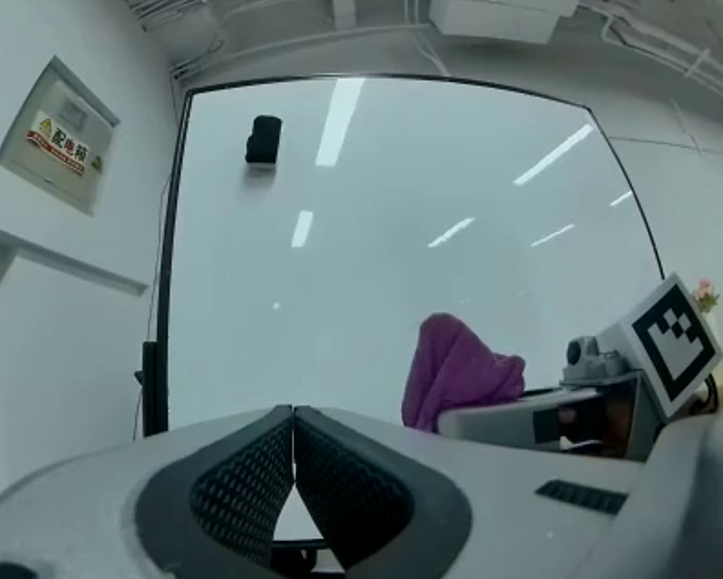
What is the distance between the camera and the small sign near (x=59, y=137) in centimeters? -> 55.5
Please report the distance between the lens and point (x=355, y=399). I need it in centimeters. -> 40.5
Along the viewing direction, how far away is point (x=104, y=210) in centimeters? -> 81.2
